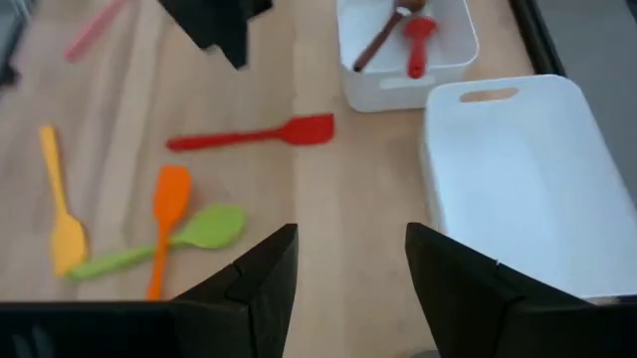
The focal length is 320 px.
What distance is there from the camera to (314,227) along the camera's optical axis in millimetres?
349

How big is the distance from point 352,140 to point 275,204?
119 mm

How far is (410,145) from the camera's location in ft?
1.237

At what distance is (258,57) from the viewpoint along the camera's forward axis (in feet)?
1.473

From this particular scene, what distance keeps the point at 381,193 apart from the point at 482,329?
0.296m

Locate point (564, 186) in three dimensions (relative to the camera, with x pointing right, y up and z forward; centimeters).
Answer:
(23.9, -0.5, 31.1)

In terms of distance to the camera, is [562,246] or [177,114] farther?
[177,114]

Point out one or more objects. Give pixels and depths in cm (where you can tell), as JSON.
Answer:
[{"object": "brown spoon", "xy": [383, 35]}, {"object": "red spoon", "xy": [418, 40], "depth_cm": 40.5}, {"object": "empty white tray", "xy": [498, 169], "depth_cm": 35.3}]

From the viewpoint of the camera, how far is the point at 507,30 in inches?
16.94

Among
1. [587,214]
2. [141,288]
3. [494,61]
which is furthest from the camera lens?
[494,61]

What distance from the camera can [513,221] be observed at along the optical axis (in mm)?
331

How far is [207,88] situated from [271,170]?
0.158 metres

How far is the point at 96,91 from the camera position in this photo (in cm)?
44.7

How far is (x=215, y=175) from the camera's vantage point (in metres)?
0.383

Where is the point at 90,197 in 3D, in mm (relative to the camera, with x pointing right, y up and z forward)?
(-277, -20, 384)

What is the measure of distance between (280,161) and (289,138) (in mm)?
31

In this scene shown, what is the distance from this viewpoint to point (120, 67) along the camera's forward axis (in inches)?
18.18

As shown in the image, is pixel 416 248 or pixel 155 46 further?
pixel 155 46
